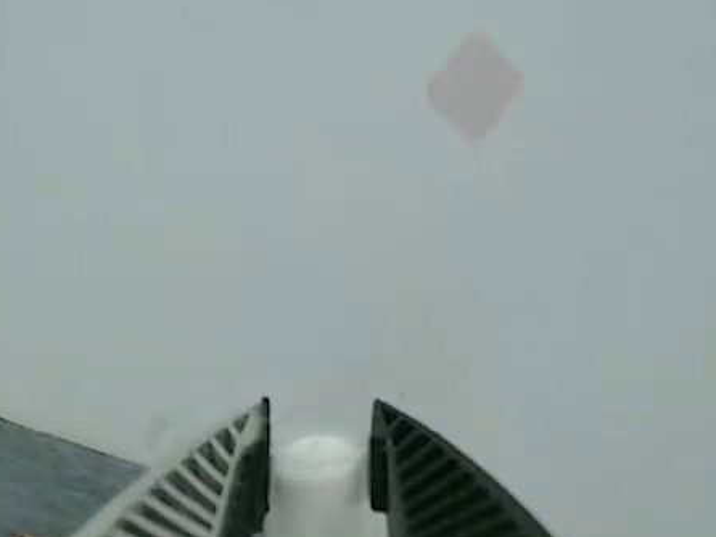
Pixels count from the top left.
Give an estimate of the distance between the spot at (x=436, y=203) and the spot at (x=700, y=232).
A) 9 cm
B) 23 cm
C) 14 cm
B)
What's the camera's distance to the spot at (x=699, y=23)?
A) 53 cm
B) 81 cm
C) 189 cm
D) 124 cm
A)
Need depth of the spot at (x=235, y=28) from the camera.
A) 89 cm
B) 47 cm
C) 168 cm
B)
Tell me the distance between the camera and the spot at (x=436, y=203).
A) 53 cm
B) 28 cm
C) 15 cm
A)
